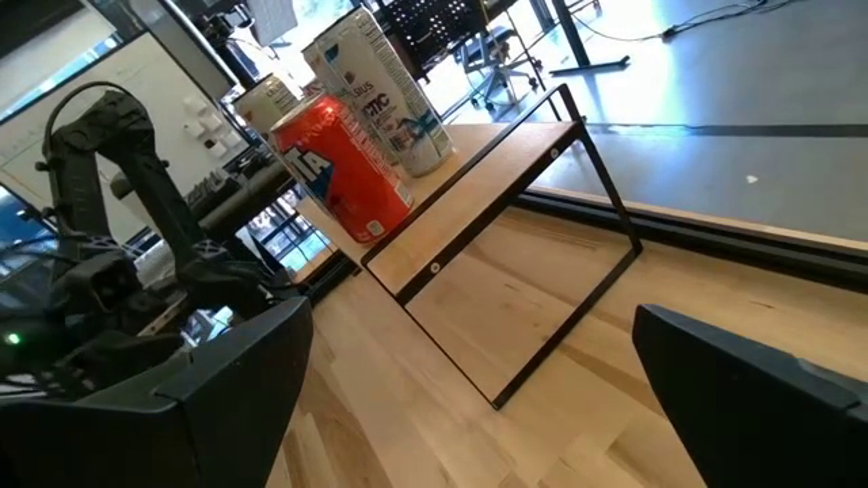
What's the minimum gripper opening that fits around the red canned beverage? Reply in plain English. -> I'd put it at 2.5 inches.
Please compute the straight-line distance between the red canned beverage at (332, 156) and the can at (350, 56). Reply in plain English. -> The distance is about 4.1 inches.
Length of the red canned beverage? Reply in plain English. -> It's about 4.7 inches long.
